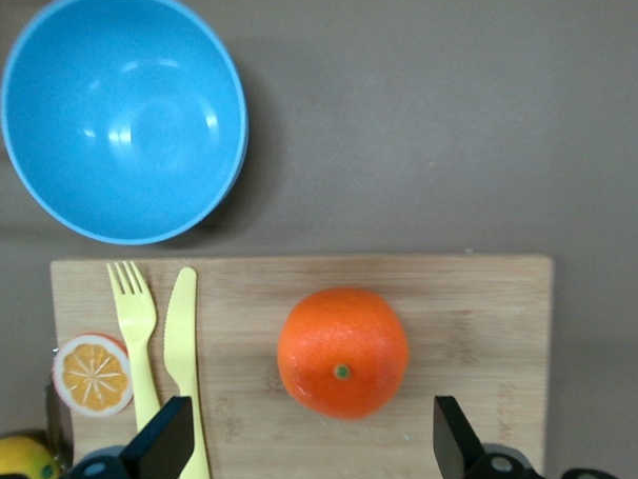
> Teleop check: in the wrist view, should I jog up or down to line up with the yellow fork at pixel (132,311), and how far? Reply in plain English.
Relative to where the jaws point in the wrist view, the yellow fork at pixel (132,311) is 14 mm up.
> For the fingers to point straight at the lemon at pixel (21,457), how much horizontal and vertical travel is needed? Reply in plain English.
For the TCP to aim directly at the lemon at pixel (21,457), the required in-plane correction is 204 mm to the left and 86 mm down.
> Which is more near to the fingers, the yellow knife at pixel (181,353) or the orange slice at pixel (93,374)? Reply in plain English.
Of the orange slice at pixel (93,374) and the yellow knife at pixel (181,353), the fingertips are closer to the yellow knife.
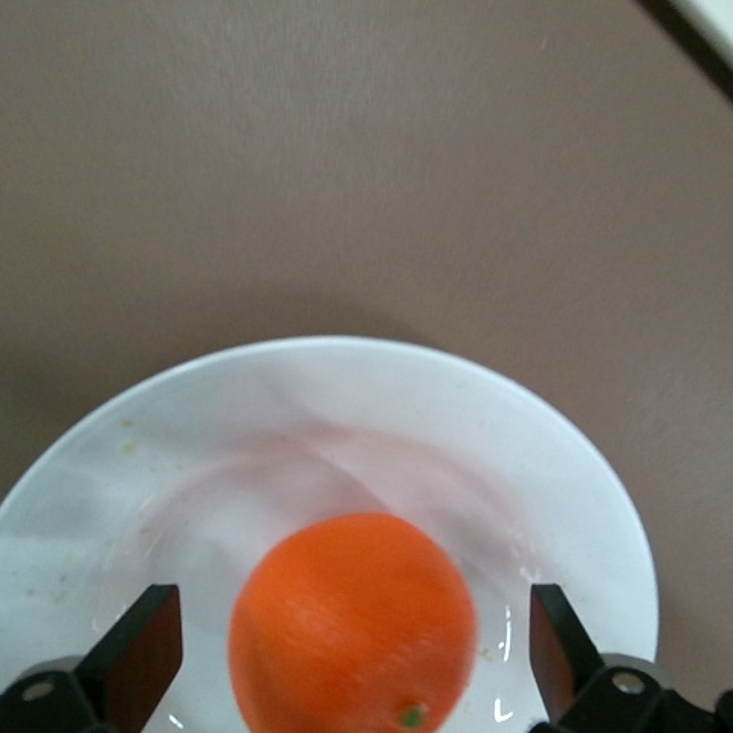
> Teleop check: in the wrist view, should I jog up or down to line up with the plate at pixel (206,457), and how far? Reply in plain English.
Relative to where the jaws point in the wrist view, the plate at pixel (206,457) is 33 mm up.
